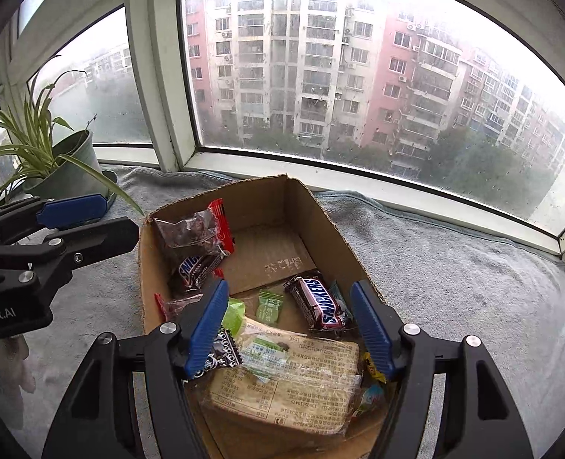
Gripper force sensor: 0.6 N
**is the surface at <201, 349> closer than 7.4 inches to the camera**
yes

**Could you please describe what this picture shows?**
A robot gripper is poised over an open box of packaged snacks on a grey cloth, beside a window overlooking tall apartment buildings.

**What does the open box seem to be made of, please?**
Brown cardboard

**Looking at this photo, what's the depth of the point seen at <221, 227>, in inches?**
I'd estimate 8.2 inches.

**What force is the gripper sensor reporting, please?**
0.6 N

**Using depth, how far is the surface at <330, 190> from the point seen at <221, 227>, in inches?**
They're about 6.3 inches apart.

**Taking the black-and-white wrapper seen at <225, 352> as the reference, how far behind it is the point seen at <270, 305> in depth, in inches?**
Around 2.8 inches, I think.

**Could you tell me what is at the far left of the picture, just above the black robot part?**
It is a potted plant with long, narrow green leaves.

